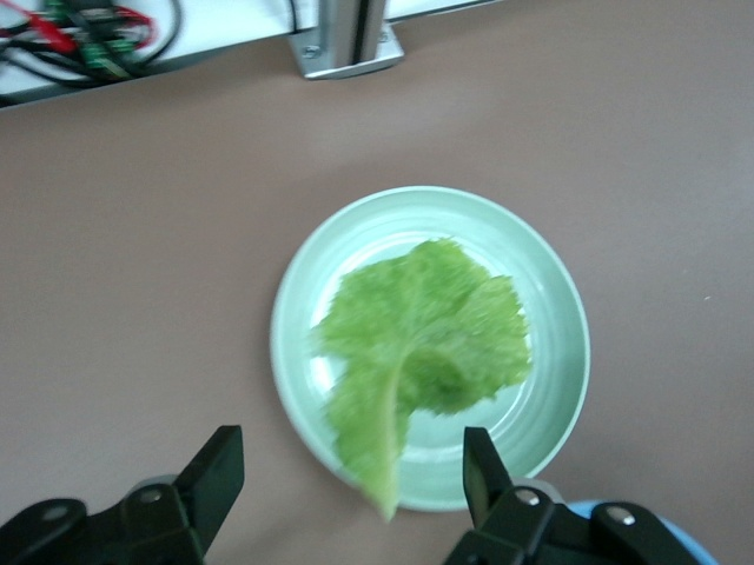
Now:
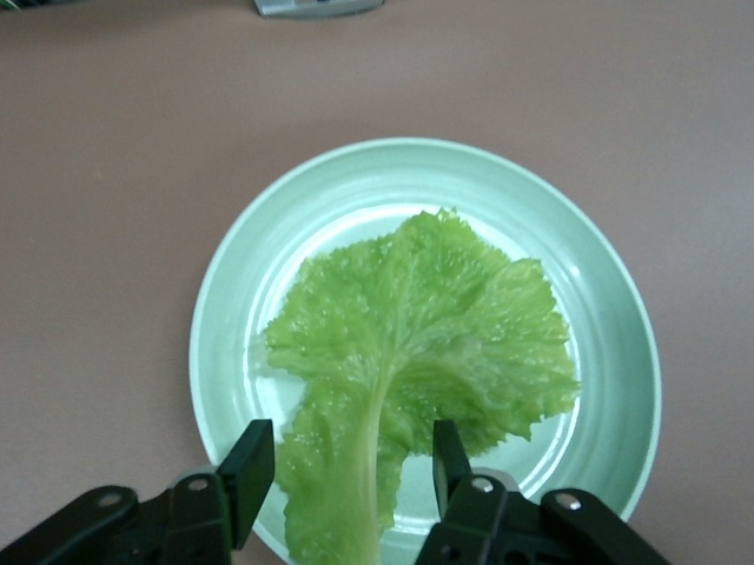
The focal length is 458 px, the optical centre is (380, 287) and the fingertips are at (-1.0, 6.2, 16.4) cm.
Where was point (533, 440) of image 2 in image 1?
[497, 402]
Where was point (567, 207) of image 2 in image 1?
[534, 238]
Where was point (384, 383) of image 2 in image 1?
[399, 362]
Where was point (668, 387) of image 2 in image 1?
[595, 373]
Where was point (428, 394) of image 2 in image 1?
[428, 370]
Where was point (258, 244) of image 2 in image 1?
[313, 264]
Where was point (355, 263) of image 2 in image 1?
[379, 276]
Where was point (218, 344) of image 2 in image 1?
[289, 335]
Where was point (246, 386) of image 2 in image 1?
[307, 362]
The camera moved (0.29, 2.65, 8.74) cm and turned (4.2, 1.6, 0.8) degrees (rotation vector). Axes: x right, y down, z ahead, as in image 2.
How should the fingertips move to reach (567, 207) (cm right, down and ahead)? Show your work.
In image 1: (534, 238)
Lens distortion: small
Corrected for the turn = (534, 238) rotated by (-4.2, -1.6, -0.8) degrees = (519, 270)
Shift in y = 270 - 207 = 63 px
Pixels from centre = 270 - 287 = -17 px
Depth = (focal length · move down - pixels from centre · move ahead) / shift = (458 · 2.65 - (-17) · 8.74) / 63 = (1213.7 - (-148.58)) / 63 = 1362.28 / 63 = 21.6 cm
Right of the camera = (x - centre x) · depth / focal length = (567 - 380) · 21.6 / 458 = 8.8 cm
Down from the camera = (y - centre y) · depth / focal length = (207 - 287) · 21.6 / 458 = -3.8 cm
Offset = (right, down, depth) - fingertips = (8.8, -3.8, 21.6) - (-1.0, 6.2, 16.4) = (9.8, -10.0, 5.2) cm
Between the fingers? no
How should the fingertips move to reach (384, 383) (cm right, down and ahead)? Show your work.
In image 1: (399, 362)
Lens distortion: small
Corrected for the turn = (399, 362) rotated by (-4.2, -1.6, -0.8) degrees = (388, 397)
Shift in y = 397 - 383 = 14 px
Pixels from centre = 397 - 287 = 110 px
Depth = (focal length · move down - pixels from centre · move ahead) / shift = (458 · 2.65 - 110 · 8.74) / 14 = (1213.7 - 961.4) / 14 = 252.3 / 14 = 18.0 cm
Right of the camera = (x - centre x) · depth / focal length = (384 - 380) · 18.0 / 458 = 0.2 cm
Down from the camera = (y - centre y) · depth / focal length = (383 - 287) · 18.0 / 458 = 3.8 cm
Offset = (right, down, depth) - fingertips = (0.2, 3.8, 18.0) - (-1.0, 6.2, 16.4) = (1.2, -2.4, 1.6) cm
Between the fingers? no
